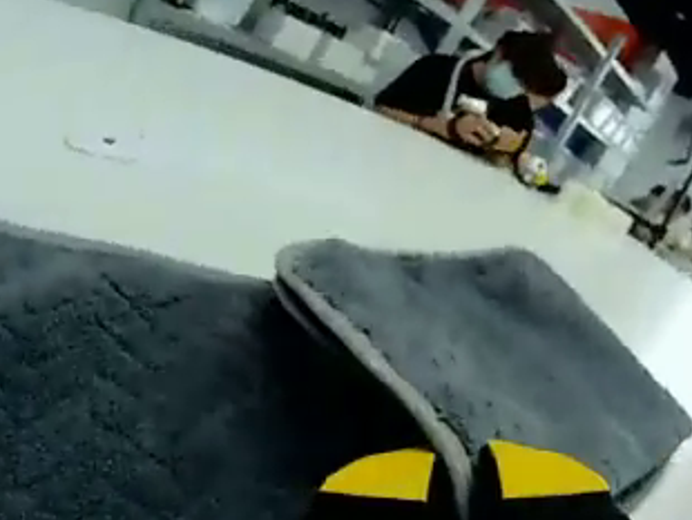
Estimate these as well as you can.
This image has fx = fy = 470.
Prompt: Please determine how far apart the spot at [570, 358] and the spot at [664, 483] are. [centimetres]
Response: About 11 cm

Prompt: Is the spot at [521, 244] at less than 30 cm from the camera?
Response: No

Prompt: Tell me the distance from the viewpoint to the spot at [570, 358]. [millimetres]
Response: About 229 mm

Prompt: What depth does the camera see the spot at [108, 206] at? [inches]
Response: About 9 in

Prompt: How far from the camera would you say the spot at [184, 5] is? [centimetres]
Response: About 183 cm

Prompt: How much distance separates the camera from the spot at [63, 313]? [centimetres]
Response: About 13 cm

